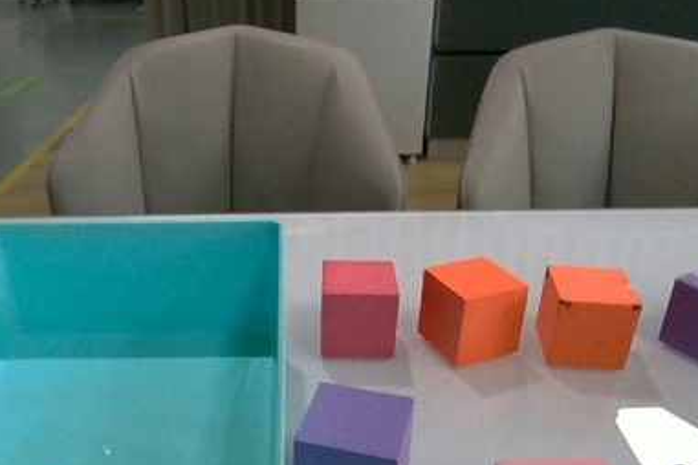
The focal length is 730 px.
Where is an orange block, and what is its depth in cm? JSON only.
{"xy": [471, 301], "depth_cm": 54.0}
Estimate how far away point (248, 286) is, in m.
0.594
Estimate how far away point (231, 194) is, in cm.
101.8
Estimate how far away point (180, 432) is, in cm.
50.6
